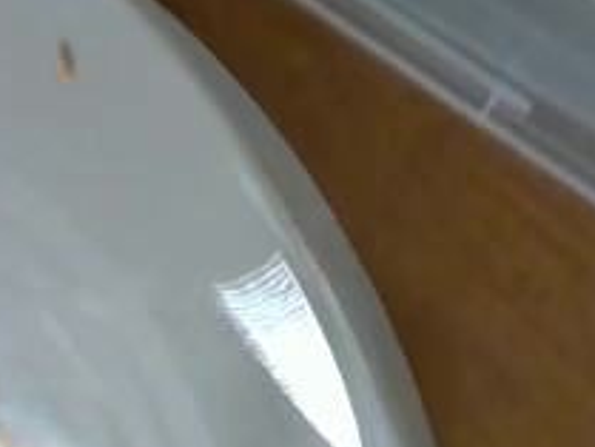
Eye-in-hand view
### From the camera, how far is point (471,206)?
Approximately 24.3cm.

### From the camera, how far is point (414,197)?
Approximately 24.4cm.

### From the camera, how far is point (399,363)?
Approximately 23.8cm.

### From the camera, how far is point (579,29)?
Approximately 24.3cm.

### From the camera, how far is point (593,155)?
Approximately 23.9cm.

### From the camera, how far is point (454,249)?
Approximately 24.1cm.

